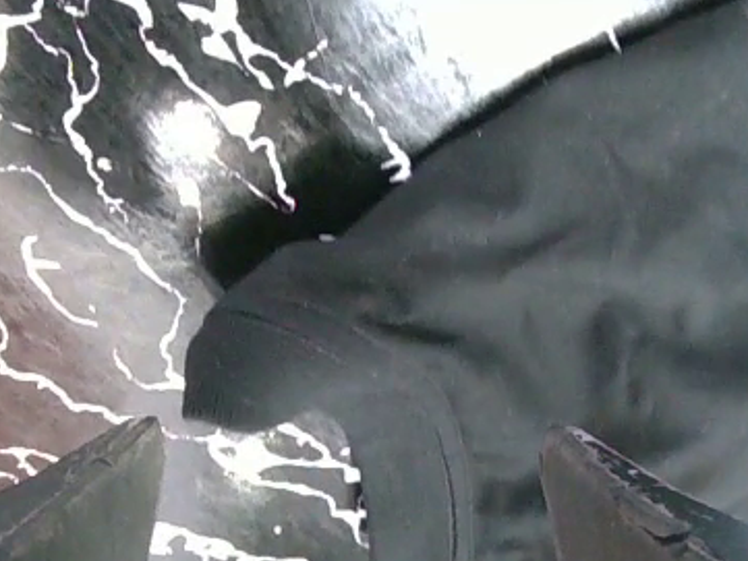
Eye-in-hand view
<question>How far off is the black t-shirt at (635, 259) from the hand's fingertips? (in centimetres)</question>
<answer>The black t-shirt sits 8.6 cm from the gripper's fingertips.</answer>
